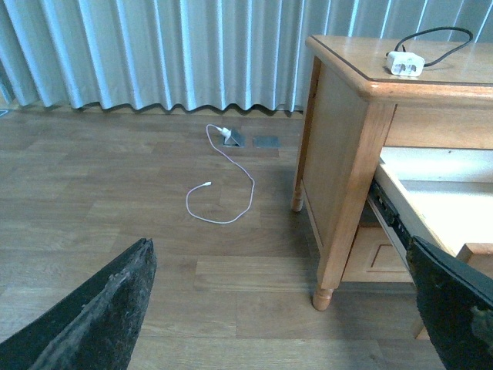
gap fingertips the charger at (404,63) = 39.9 centimetres
